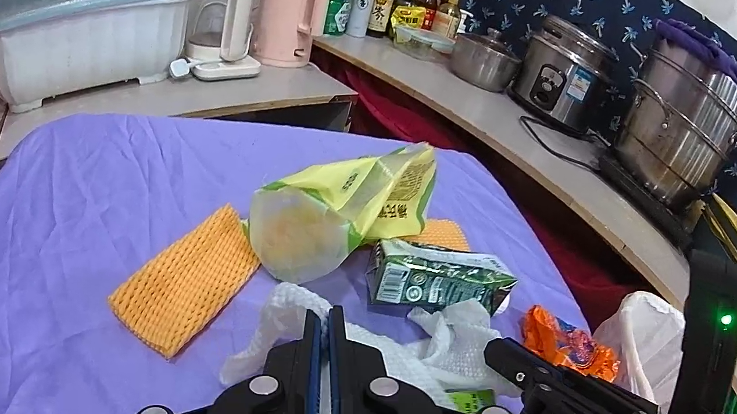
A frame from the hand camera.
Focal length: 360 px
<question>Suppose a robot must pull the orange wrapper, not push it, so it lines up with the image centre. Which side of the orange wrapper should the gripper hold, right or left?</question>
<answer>left</answer>
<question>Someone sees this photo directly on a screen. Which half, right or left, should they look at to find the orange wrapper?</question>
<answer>right</answer>
